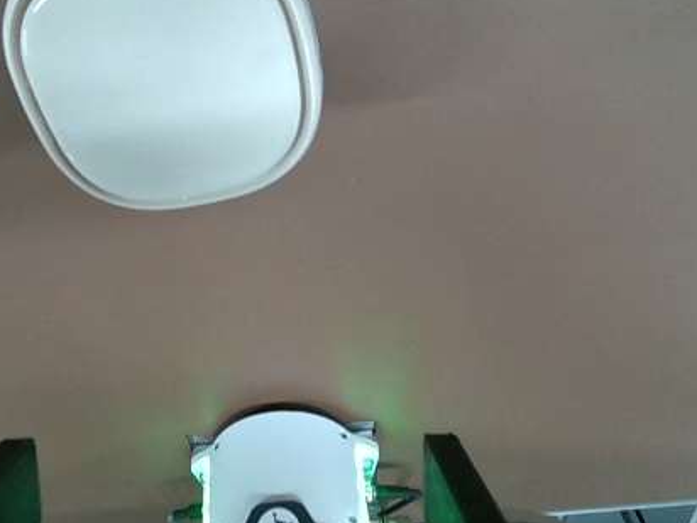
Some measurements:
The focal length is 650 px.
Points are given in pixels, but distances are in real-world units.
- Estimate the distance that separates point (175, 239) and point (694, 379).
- Approximately 0.514 m.
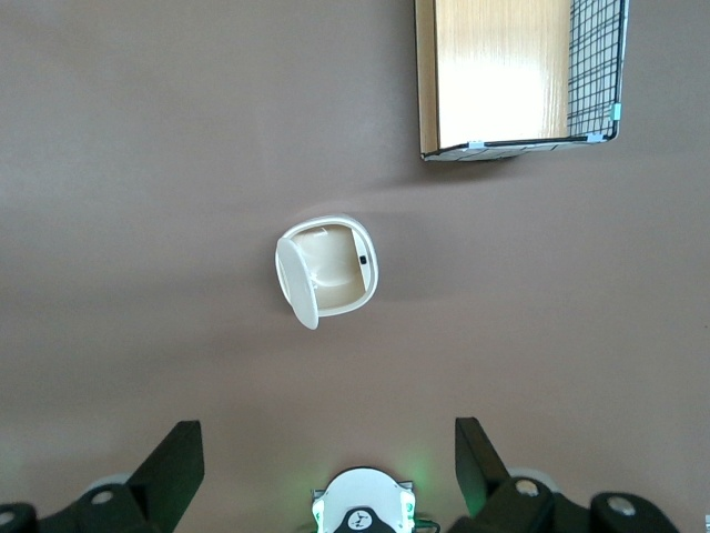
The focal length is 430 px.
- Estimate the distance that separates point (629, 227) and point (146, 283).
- Approximately 0.808 m.
